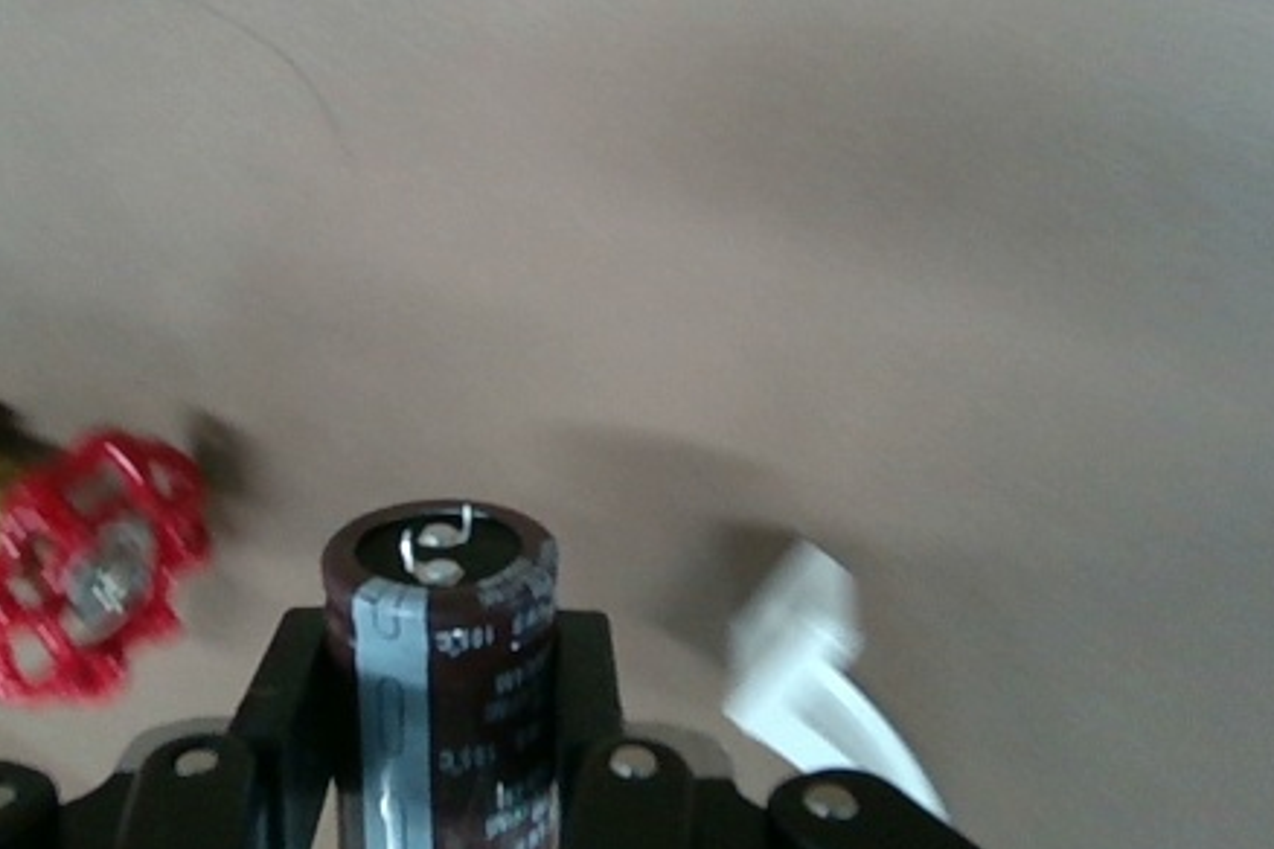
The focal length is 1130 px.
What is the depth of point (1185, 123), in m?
0.171
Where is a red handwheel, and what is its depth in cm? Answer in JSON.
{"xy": [24, 527], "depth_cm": 18.4}
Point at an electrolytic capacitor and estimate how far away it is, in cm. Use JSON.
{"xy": [437, 699], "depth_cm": 13.1}
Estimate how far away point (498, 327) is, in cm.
20.3
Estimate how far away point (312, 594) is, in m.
0.227
